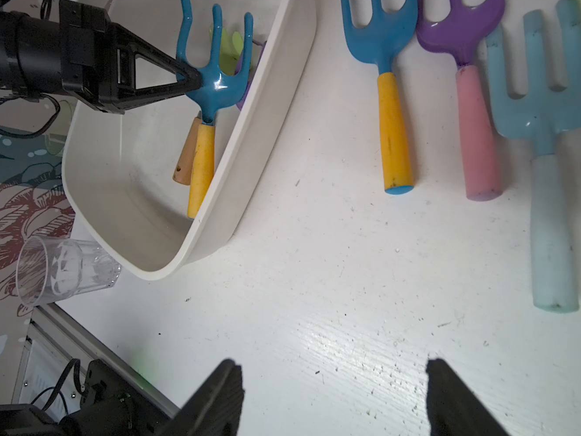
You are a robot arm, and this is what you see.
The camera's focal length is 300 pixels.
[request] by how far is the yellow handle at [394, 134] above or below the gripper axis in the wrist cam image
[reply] up 2.6 centimeters
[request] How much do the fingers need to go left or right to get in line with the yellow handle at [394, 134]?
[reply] right 5.6 centimeters
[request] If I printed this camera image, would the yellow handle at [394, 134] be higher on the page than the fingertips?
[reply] yes
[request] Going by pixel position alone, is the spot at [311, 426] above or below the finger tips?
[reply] below
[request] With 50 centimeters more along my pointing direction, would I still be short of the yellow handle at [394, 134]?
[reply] no
